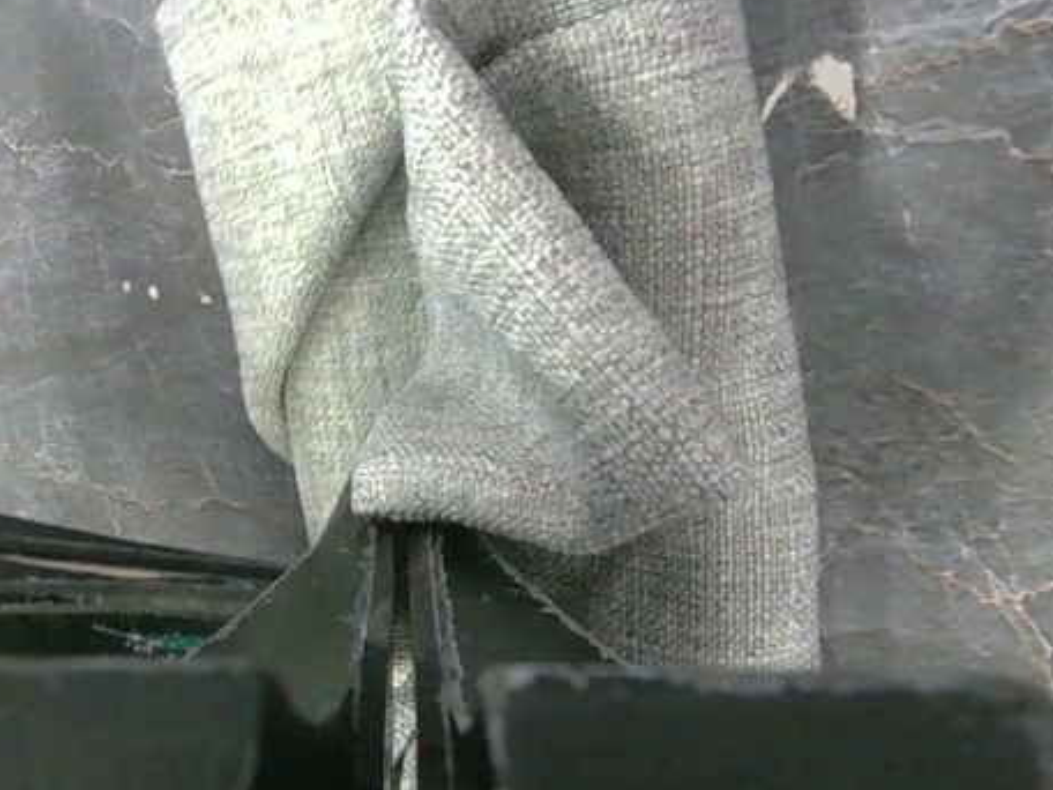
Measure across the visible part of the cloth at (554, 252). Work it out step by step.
Physical size ~ 7.7 cm
Edges: (230, 305), (775, 217)
Size in the image = sqrt((775 - 230)**2 + (305 - 217)**2) = 552 px
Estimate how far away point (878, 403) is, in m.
0.124
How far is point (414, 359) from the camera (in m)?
0.138
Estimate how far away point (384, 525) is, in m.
0.115
